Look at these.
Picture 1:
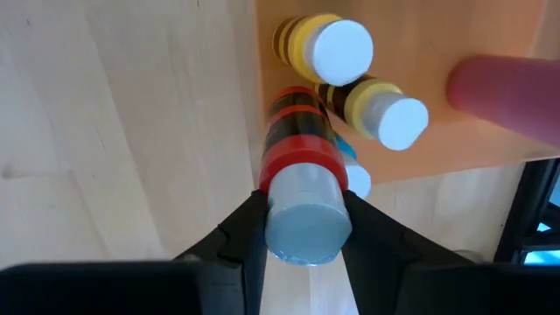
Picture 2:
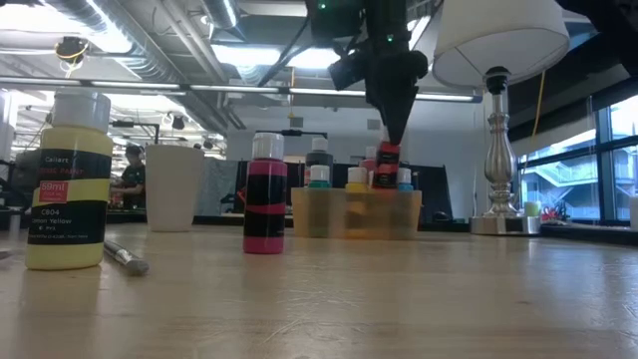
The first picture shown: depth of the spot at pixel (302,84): 0.23 m
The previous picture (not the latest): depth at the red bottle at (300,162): 0.10 m
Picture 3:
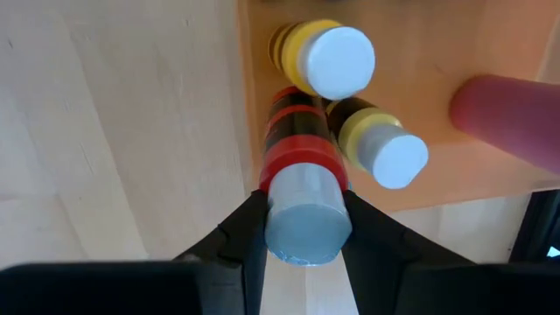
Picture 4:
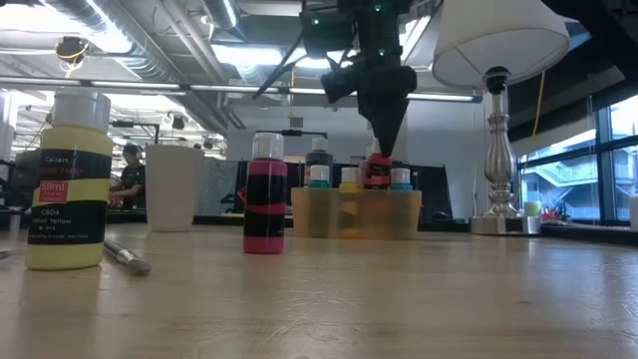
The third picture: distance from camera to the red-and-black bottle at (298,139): 0.11 m
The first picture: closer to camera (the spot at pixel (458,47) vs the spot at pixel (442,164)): The spot at pixel (458,47)
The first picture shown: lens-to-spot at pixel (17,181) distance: 0.22 m
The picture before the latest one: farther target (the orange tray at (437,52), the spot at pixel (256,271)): The orange tray at (437,52)
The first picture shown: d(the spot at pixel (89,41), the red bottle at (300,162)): 0.18 m
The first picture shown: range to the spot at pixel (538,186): 0.30 m
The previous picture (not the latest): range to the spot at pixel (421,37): 0.21 m
